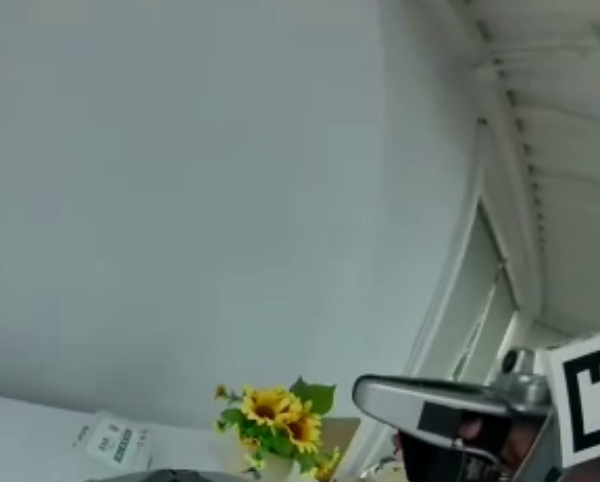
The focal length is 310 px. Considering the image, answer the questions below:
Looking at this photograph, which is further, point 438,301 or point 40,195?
point 438,301

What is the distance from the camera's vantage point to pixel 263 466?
40.8 cm

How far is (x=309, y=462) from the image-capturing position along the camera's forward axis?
0.433 m

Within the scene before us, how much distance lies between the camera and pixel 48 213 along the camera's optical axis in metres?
0.450

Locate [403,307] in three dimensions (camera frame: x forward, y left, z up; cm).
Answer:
(142.2, -45.3, -27.0)

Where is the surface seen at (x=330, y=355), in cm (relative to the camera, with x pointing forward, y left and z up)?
(108.9, -12.0, -38.6)

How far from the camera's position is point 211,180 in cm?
69.1

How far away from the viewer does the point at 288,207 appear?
86.3cm

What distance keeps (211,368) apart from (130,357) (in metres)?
0.229

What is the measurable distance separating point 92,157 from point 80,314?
31.0 centimetres

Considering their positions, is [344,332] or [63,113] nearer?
[63,113]

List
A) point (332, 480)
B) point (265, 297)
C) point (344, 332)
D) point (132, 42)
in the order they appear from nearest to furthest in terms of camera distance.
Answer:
point (132, 42) < point (265, 297) < point (344, 332) < point (332, 480)

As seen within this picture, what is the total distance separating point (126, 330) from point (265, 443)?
14.59 inches

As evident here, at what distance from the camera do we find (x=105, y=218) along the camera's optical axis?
527 mm

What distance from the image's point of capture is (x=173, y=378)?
0.655 m

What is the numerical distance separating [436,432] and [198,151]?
643mm

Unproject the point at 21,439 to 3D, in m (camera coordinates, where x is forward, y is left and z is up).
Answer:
(0.253, 0.363, -0.265)

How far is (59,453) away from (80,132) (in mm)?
558

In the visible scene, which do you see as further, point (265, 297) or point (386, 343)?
point (386, 343)

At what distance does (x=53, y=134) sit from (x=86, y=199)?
0.136 m

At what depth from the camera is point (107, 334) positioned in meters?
0.533

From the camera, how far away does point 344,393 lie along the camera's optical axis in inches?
47.67

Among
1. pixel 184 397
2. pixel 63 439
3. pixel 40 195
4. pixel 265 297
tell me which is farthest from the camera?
pixel 265 297
